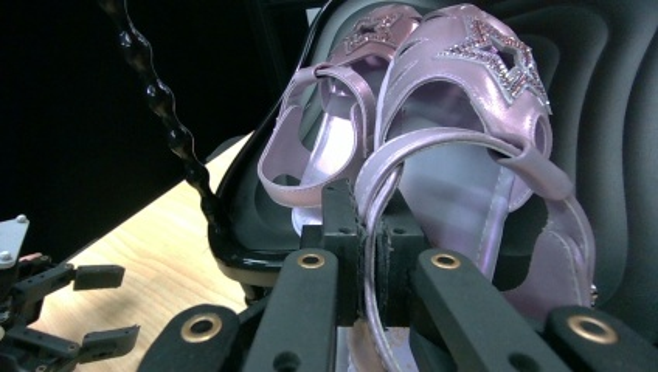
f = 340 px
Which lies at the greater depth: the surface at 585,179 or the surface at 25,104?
the surface at 25,104
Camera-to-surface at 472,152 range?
11.9 centimeters
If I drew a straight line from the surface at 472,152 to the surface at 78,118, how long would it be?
114.5 centimeters
